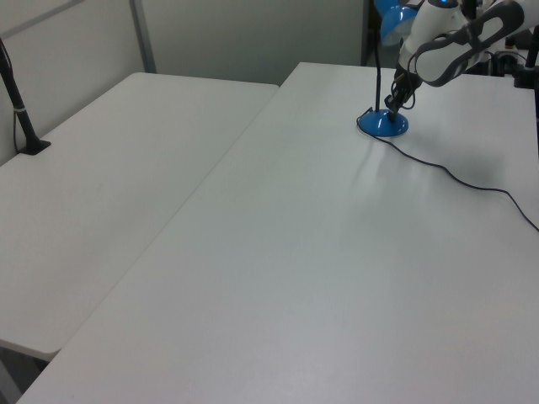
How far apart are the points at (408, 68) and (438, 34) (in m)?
0.12
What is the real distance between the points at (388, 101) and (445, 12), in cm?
27.0
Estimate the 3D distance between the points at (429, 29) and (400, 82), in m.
0.17
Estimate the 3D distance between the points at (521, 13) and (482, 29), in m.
0.07
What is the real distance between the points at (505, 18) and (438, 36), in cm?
21.3
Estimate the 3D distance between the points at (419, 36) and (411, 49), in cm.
4.2
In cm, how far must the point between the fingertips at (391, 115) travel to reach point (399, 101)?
7.1
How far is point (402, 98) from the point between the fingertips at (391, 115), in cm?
9.2
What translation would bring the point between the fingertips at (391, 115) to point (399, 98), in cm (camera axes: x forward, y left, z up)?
-8.9, -0.1, 3.2
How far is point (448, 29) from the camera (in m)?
1.16
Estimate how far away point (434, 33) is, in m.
1.18
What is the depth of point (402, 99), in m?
1.37
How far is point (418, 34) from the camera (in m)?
1.20
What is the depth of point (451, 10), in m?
1.14
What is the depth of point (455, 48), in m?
1.07
